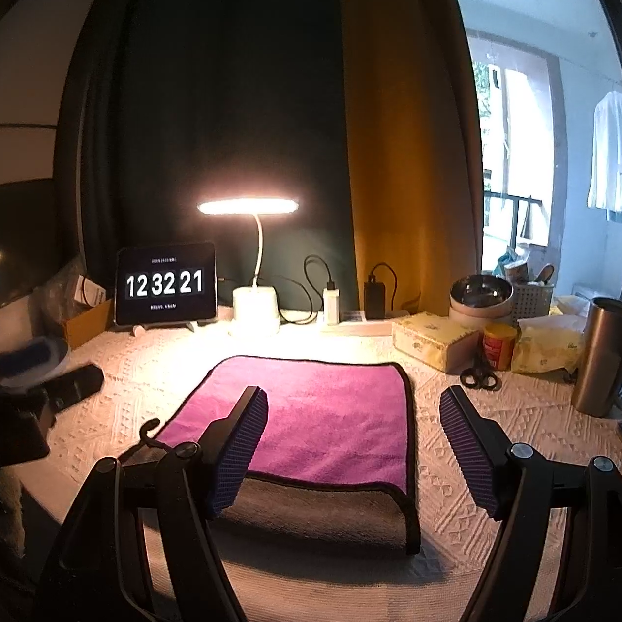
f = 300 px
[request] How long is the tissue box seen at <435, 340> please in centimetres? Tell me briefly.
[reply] About 15.0 cm.
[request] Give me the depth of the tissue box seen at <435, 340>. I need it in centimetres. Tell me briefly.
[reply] It's about 45.3 cm away.
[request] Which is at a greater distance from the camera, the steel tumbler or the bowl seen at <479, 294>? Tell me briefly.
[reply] Farther: the bowl
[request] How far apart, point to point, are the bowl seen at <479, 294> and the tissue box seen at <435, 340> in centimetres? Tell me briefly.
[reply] Somewhere around 16.2 cm.
